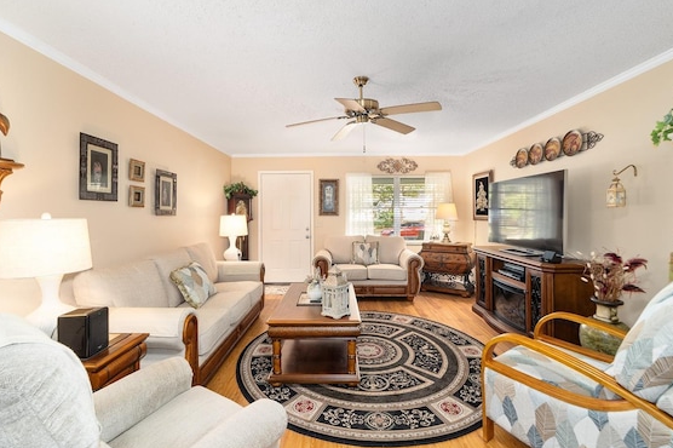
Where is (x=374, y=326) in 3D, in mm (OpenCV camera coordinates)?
(431, 1134, 3431)

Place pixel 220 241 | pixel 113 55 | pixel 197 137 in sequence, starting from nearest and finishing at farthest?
pixel 113 55
pixel 197 137
pixel 220 241

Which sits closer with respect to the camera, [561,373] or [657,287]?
[561,373]

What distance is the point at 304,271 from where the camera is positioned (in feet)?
18.5

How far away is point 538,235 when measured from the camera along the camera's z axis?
2.96m

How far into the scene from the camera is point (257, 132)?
4.11 meters

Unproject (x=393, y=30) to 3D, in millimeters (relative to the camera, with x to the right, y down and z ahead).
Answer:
(351, -1172, 1805)

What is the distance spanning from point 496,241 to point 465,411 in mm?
2251

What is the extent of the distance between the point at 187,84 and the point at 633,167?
3.74 m

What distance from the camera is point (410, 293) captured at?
14.1 ft

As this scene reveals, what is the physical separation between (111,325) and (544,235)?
3.57 metres

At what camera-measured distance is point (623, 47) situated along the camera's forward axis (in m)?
2.00

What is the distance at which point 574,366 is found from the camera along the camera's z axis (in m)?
1.31

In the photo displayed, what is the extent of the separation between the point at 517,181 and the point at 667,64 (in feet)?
4.59

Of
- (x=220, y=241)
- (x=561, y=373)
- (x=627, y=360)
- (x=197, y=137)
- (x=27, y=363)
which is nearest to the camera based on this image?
(x=27, y=363)

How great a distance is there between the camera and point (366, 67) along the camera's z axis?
2.24 metres

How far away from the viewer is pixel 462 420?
6.35 feet

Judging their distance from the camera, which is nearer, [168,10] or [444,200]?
[168,10]

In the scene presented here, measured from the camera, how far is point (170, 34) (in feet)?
6.12

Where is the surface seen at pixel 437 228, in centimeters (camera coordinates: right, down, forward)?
(184, 7, 551)

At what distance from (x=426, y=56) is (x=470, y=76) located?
0.56 meters

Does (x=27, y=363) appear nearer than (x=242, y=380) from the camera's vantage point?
Yes

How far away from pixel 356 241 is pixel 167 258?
2.83 metres
